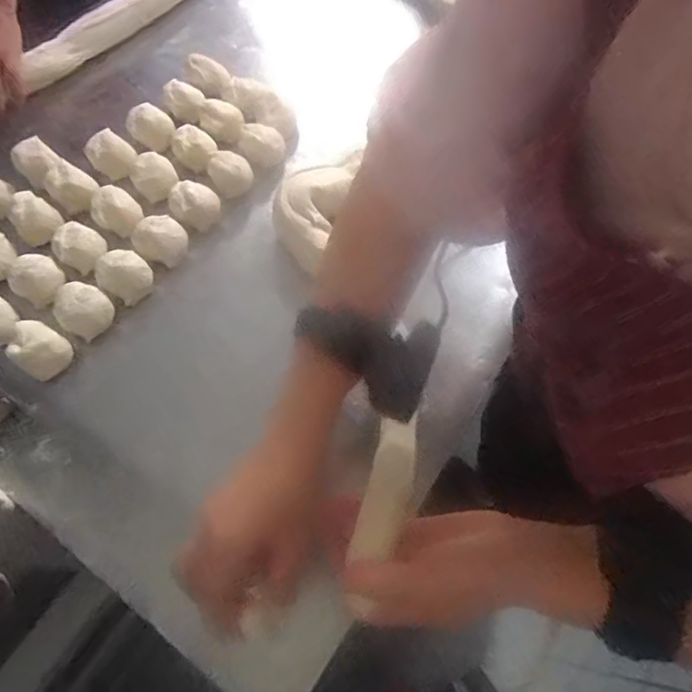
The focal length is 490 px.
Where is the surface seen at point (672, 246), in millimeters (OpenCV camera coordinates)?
(122, -37, 184)

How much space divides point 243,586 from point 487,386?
0.267 metres

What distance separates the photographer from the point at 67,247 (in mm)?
494

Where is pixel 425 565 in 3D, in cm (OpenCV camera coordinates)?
(4.9, 13.5, 30.0)

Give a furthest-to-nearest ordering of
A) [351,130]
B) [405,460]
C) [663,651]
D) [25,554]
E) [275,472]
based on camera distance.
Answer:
[351,130] > [25,554] > [405,460] > [275,472] > [663,651]

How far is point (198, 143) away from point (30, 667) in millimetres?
641

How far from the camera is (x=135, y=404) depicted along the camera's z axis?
48.1 centimetres

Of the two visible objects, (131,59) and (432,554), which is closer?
(432,554)

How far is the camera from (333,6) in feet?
3.385

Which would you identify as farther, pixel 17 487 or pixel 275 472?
pixel 17 487

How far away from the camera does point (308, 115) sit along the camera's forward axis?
3.571ft

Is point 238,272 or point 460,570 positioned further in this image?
point 238,272

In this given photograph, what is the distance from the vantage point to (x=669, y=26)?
166 millimetres

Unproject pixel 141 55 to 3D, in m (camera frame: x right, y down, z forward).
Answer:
(-0.301, -0.427, 0.720)

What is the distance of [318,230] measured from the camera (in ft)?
1.633

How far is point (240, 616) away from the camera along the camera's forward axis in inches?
13.26

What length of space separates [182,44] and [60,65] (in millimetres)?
177

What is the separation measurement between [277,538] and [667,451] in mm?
254

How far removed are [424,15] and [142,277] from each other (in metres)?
0.607

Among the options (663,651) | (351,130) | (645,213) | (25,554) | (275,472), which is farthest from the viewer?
(351,130)

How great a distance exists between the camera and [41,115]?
64.8 centimetres

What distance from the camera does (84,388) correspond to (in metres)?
0.456

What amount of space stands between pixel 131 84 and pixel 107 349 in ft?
1.527
